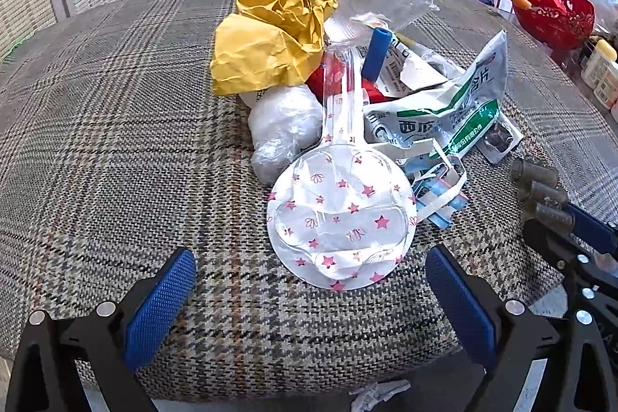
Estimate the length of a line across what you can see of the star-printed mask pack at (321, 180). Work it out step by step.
Real size ≈ 5.7 cm
Opposite edges: (268, 205), (380, 153)
Apparent size = sqrt((380 - 268)^2 + (205 - 153)^2) = 123 px
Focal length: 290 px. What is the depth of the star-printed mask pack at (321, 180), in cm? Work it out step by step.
Distance from the camera = focal length * real size / apparent size = 290 * 5.7 / 123 = 13.4 cm
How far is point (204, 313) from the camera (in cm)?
10.9
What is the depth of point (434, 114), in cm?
13.6
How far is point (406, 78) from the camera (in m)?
0.169
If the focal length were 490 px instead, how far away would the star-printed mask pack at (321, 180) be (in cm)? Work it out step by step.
Distance from the camera = focal length * real size / apparent size = 490 * 5.7 / 123 = 22.7 cm
